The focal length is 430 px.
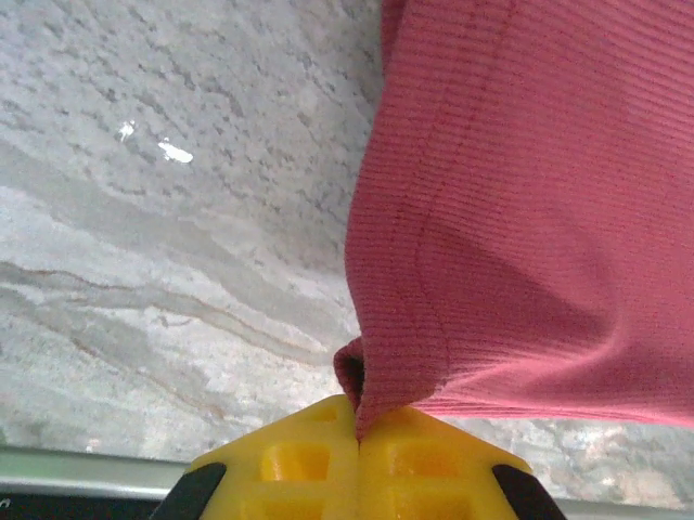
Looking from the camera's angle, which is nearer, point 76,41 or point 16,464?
point 76,41

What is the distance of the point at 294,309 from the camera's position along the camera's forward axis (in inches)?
4.68

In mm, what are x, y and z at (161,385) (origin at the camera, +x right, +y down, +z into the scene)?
(-60, 39, 132)

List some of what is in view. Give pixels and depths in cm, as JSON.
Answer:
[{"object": "ribbed cloth", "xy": [510, 217], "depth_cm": 10.3}]

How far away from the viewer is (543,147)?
0.10 m

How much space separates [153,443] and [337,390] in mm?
70

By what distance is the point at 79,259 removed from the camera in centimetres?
10.2

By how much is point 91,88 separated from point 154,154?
0.02 m

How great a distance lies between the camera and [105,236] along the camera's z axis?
0.10 meters

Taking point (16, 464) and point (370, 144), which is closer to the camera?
point (370, 144)

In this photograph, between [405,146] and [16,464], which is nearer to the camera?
[405,146]

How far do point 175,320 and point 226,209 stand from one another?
39 mm

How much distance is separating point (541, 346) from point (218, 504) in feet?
0.31

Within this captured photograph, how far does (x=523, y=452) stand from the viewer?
0.18 m

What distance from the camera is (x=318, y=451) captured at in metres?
0.07

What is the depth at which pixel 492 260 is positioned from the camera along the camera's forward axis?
10.8cm

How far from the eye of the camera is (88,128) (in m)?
0.08

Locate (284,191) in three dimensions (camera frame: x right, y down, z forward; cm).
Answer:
(-1.5, -1.6, 9.7)
